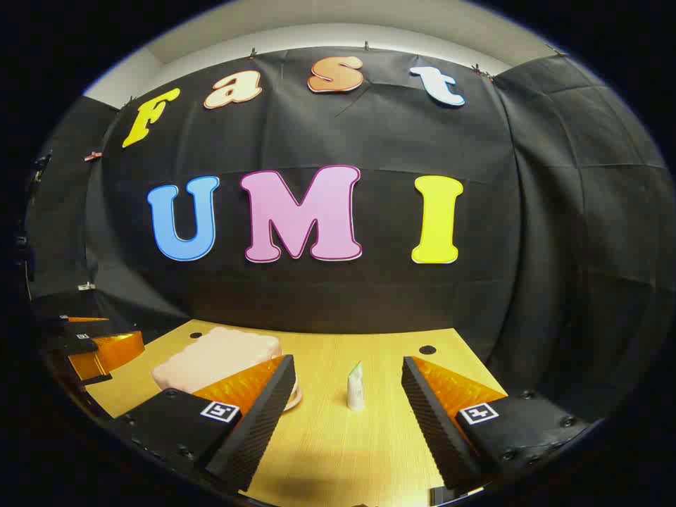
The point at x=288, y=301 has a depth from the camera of 73.8 centimeters.
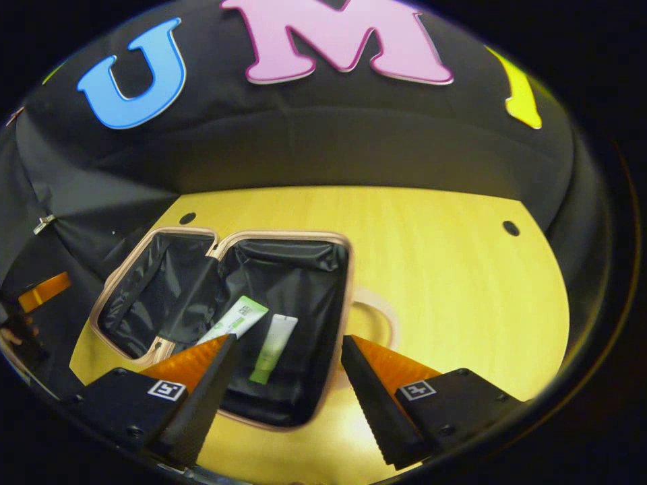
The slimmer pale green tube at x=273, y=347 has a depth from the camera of 25.8 centimeters.
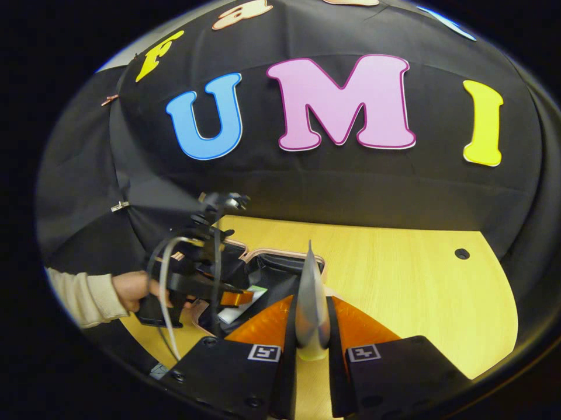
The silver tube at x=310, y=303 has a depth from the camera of 8.5 centimeters.
